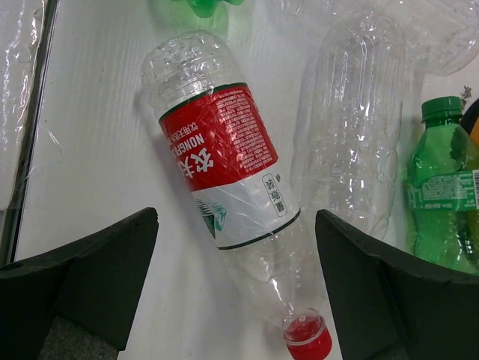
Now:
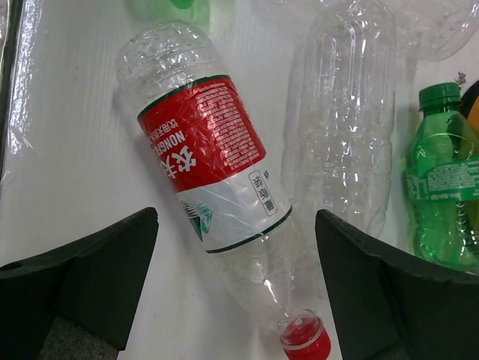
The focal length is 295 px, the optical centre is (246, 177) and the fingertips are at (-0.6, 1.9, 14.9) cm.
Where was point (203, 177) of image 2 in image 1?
[220, 178]
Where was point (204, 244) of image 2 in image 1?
[216, 241]
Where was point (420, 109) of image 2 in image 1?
[422, 121]
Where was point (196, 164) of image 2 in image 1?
[213, 165]
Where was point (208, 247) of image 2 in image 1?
[220, 244]
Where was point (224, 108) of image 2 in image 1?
[242, 114]
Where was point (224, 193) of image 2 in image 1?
[238, 194]
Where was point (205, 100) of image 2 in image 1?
[224, 106]
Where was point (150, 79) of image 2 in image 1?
[174, 84]
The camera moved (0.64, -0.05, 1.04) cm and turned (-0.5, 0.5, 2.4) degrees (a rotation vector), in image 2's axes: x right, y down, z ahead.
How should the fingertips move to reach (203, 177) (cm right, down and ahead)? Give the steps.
Match in image 1: (220, 178)
Lens distortion: small
Corrected for the turn = (220, 178) rotated by (0.5, -0.5, -2.4) degrees = (217, 177)
Disparity in x = 217 - 203 = 14 px
Pixels from centre = 217 - 246 = -29 px
Depth = (focal length * move right - pixels from centre * move ahead) / disparity = (295 * 0.64 - (-29) * 1.04) / 14 = (188.8 - (-30.16)) / 14 = 218.96 / 14 = 15.6 cm
Right of the camera = (x - centre x) * depth / focal length = (203 - 246) * 15.6 / 295 = -2.3 cm
Down from the camera = (y - centre y) * depth / focal length = (177 - 177) * 15.6 / 295 = 0.0 cm
Offset = (right, down, depth) - fingertips = (-2.3, 0.0, 15.6) - (-0.6, 1.9, 14.9) = (-1.7, -1.9, 0.7) cm
Is that point where the fingertips would close? no
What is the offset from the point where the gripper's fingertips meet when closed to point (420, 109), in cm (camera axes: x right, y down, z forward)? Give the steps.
Match in image 1: (422, 121)
Lens distortion: small
Corrected for the turn = (422, 121) rotated by (0.5, -0.5, -2.4) degrees = (416, 111)
Disparity in x = 416 - 420 = -4 px, too small to triangulate
Depth by eye ≈ 25.6 cm
Right of the camera ≈ 15.3 cm
Down from the camera ≈ -6.0 cm
Offset = (right, down, depth) - fingertips = (15.3, -6.0, 25.6) - (-0.6, 1.9, 14.9) = (15.9, -7.9, 10.7) cm
Is that point where the fingertips would close? no
